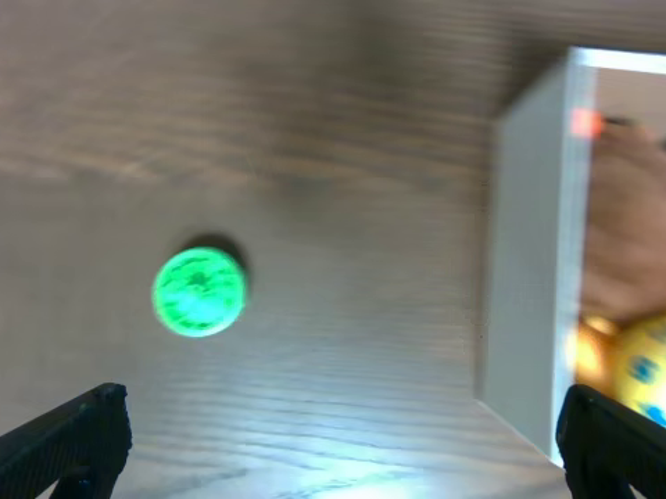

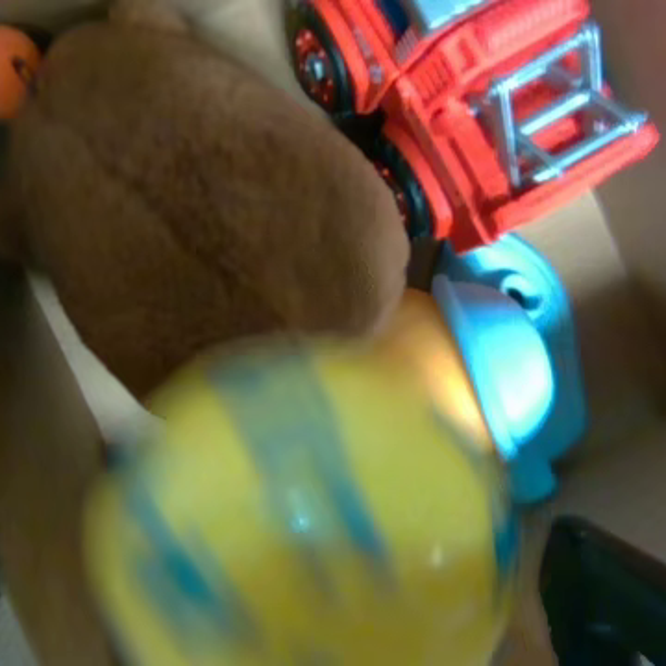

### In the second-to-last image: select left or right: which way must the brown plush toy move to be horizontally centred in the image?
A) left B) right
A

